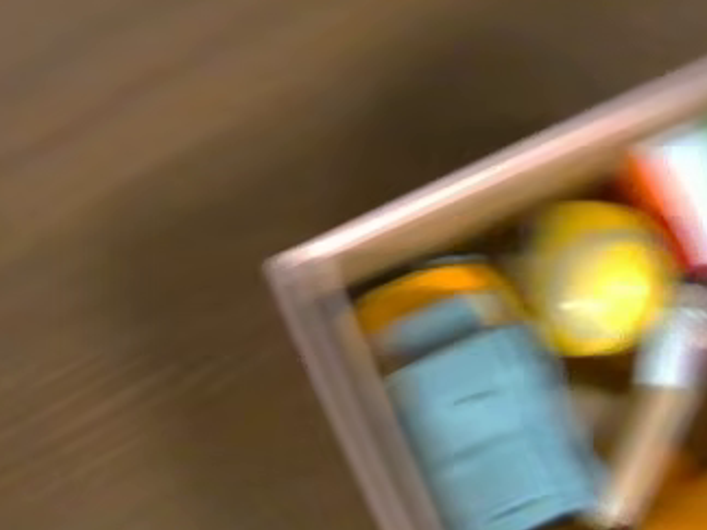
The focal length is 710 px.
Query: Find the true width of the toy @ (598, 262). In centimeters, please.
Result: 5.1 cm
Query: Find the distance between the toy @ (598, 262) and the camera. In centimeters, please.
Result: 24.1 cm
